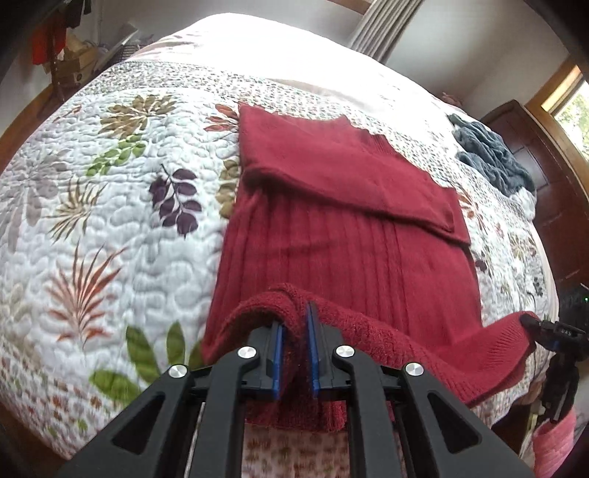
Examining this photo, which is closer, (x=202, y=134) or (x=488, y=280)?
(x=202, y=134)

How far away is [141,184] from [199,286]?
139 mm

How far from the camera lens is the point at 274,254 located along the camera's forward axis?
0.728ft

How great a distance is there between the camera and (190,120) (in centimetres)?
26.5

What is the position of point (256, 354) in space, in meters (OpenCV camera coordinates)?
(-0.014, 0.039, 0.078)

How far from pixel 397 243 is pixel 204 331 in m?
0.272

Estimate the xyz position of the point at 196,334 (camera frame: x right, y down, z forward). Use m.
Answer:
(-0.080, 0.069, 0.165)

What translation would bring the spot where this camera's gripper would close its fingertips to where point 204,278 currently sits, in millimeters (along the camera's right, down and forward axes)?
(-78, -11, 54)

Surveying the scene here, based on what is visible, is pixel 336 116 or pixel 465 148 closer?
pixel 336 116

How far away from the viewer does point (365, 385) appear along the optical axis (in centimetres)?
6.1

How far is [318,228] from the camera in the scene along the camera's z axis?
0.841 ft

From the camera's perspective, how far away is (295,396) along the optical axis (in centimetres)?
10.7

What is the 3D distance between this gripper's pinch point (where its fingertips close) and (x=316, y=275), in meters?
0.102

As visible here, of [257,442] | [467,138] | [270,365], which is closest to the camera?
[270,365]

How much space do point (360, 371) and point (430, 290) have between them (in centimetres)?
29.0

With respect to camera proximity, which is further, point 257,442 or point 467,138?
point 467,138

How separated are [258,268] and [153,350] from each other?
0.122m

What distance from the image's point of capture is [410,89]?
843 millimetres

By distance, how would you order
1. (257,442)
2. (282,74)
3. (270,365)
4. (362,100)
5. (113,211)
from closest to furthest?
(270,365), (257,442), (113,211), (282,74), (362,100)

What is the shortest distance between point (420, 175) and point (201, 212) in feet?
1.536

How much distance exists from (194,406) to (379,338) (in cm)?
12.2

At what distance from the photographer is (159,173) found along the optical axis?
0.211m

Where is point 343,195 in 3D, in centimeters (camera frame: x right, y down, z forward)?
(6.4, -7.2, 28.7)

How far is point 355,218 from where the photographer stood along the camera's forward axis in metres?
0.289

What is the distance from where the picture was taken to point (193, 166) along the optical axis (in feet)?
0.775

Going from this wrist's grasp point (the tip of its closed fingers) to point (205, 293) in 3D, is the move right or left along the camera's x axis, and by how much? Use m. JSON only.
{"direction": "left", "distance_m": 0.075}

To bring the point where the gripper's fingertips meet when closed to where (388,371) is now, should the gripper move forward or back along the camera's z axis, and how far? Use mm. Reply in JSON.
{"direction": "back", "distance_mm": 57}
